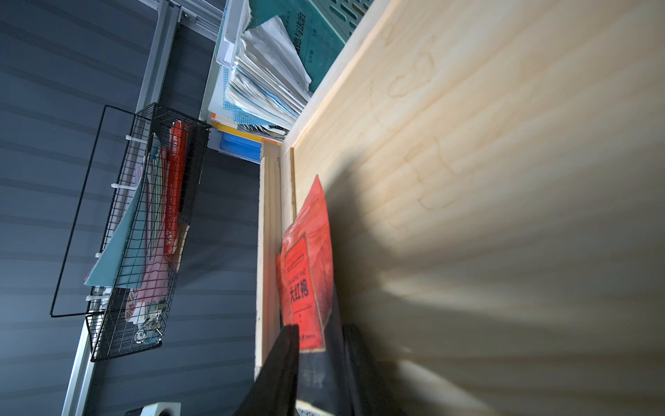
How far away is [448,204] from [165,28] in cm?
62.4

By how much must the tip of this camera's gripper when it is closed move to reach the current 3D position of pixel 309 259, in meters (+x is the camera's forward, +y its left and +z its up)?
(0.015, 0.007, 0.026)

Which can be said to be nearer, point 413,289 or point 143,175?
point 413,289

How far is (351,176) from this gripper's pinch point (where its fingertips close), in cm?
7.1

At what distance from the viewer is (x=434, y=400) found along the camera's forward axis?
68 mm

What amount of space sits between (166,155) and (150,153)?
2.7 centimetres

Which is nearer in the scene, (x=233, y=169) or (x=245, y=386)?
(x=233, y=169)

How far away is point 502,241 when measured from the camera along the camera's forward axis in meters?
0.061

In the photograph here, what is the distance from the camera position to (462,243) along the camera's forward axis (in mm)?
70

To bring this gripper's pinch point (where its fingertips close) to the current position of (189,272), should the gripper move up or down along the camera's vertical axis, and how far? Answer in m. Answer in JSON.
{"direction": "down", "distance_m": 0.096}

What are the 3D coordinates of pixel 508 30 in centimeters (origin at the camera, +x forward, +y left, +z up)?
(7.0, -5.6, 4.9)

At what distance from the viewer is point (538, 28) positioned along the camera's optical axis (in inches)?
2.51

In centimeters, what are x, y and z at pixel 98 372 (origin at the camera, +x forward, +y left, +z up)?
(46.1, 44.1, -31.1)

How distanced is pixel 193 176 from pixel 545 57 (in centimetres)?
43.5

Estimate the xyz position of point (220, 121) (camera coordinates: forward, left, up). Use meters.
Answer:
(0.398, 0.173, 0.131)

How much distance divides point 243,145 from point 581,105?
466mm

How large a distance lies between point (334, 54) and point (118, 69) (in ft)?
1.448

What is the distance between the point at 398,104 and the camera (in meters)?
0.104

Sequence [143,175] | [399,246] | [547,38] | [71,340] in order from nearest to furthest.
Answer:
[547,38] < [399,246] < [143,175] < [71,340]

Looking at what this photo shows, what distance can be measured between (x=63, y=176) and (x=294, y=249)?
0.533 m

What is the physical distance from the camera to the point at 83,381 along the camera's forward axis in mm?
437

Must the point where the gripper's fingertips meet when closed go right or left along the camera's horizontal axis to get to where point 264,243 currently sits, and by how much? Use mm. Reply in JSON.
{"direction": "left", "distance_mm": 42}

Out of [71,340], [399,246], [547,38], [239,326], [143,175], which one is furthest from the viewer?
[239,326]

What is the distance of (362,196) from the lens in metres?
0.112

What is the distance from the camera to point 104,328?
1.406 feet

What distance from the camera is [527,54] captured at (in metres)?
0.065
